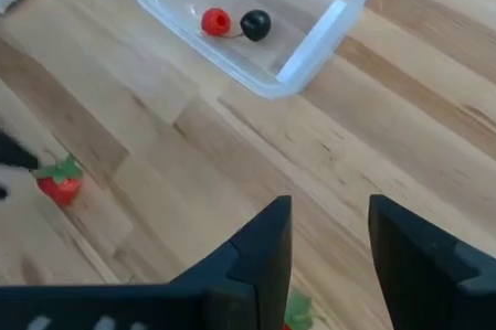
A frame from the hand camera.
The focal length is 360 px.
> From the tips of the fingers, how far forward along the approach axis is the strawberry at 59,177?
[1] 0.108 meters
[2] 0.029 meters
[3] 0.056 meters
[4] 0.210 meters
[4] 0.210 meters
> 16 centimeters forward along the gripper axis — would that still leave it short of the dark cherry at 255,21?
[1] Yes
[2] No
[1] Yes
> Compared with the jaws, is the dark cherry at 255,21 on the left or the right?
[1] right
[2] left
[2] left
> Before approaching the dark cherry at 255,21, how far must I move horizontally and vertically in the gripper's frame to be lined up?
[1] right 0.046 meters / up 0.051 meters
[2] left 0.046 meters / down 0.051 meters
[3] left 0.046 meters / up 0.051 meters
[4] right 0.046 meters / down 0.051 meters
[3] left 0.046 meters / up 0.051 meters
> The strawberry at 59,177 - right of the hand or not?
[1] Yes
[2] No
[2] No
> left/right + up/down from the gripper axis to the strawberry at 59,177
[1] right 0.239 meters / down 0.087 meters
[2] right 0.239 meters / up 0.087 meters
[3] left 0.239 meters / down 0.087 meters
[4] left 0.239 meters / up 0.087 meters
[3] left 0.239 meters / down 0.087 meters
